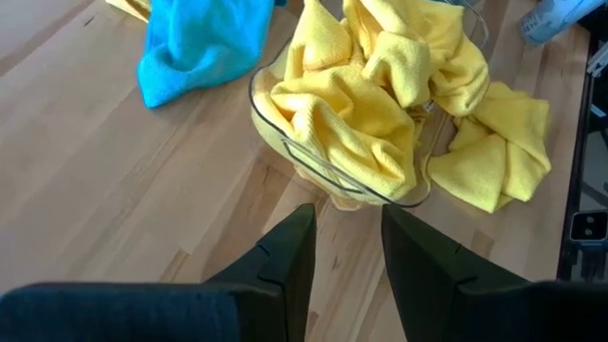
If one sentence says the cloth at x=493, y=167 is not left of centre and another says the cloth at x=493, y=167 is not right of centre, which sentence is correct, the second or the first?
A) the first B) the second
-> A
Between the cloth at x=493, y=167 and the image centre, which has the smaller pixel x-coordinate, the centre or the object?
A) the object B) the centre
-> B
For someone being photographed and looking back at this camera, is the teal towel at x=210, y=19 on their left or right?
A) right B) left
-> A
